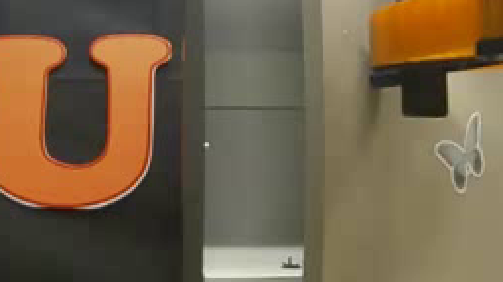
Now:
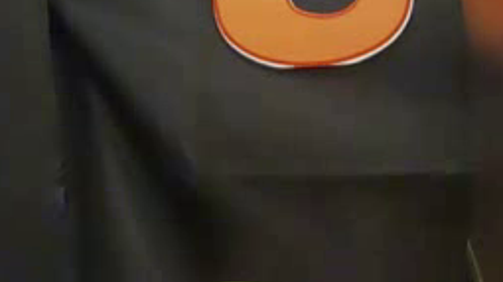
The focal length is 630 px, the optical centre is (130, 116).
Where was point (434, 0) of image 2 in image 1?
[167, 160]
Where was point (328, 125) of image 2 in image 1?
[66, 256]
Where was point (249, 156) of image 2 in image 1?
out of view
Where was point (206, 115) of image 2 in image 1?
out of view
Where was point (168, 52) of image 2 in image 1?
out of view
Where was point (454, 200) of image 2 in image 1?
out of view
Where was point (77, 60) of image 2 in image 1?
out of view
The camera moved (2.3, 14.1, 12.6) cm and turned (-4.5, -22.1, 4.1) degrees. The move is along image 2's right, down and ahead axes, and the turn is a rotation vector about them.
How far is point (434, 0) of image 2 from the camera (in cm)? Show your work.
Same point in image 1: (167, 160)
Lens distortion: too large to triangulate
Depth: about 67.3 cm
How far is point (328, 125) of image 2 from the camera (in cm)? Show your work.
Same point in image 1: (66, 256)
Lens distortion: too large to triangulate
Depth: about 73.8 cm
